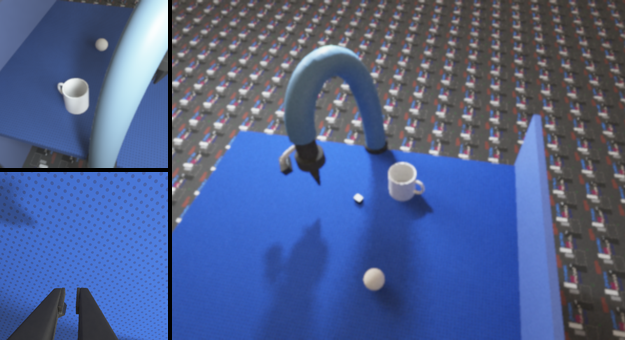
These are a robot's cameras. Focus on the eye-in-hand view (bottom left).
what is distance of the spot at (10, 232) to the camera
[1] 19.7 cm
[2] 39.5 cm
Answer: 1
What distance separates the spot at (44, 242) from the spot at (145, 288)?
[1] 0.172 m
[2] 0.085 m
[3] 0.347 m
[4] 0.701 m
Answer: 1
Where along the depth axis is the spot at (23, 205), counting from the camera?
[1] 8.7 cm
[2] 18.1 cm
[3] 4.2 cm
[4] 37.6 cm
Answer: 2
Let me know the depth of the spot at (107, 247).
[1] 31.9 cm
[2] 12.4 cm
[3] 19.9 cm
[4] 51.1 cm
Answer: 3
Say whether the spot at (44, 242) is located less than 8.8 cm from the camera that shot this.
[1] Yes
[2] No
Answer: 2
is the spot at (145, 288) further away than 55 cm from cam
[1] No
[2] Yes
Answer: 1
